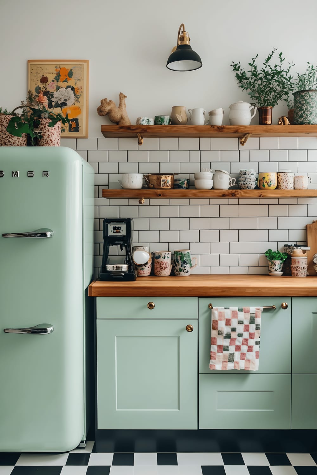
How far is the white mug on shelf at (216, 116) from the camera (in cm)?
241.6
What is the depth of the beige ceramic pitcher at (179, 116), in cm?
243.2
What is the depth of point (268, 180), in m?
2.44
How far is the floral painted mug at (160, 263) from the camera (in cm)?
243.2
